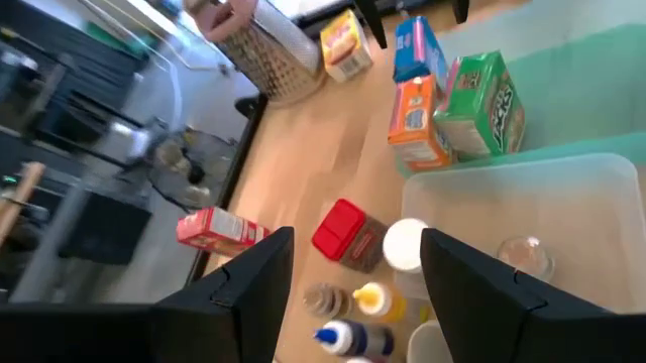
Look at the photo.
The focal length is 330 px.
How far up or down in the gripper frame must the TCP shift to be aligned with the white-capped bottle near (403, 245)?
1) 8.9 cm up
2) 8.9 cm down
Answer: 2
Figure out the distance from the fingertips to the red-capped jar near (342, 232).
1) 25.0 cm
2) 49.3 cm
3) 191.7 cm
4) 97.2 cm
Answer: 1
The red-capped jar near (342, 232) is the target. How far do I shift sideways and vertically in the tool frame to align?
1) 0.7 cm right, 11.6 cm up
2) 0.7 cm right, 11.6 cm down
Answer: 2
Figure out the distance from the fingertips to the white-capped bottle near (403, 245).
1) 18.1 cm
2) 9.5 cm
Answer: 1
